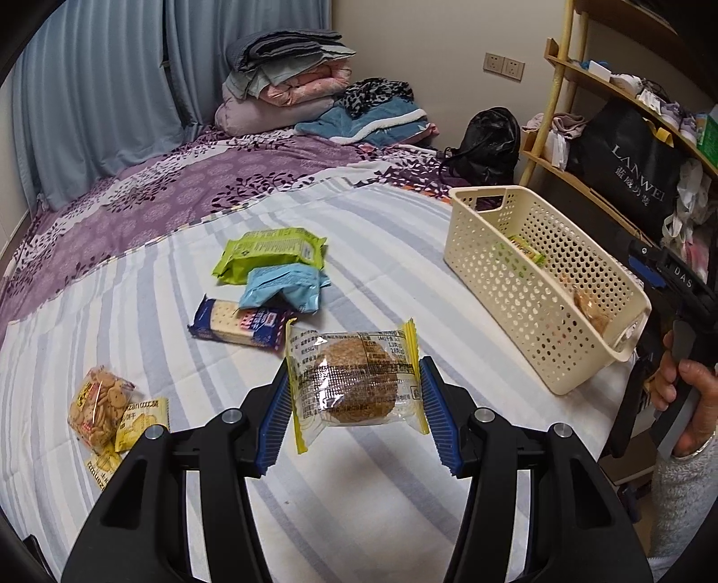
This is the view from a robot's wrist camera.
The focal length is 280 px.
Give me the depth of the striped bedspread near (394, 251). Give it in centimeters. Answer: 39.9 cm
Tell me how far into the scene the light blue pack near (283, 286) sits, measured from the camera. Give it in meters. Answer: 0.272 m
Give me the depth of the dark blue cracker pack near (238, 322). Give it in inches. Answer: 10.8 in
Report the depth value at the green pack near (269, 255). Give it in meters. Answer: 0.329 m
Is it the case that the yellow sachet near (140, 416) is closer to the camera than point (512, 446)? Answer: no
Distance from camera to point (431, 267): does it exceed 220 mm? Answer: yes
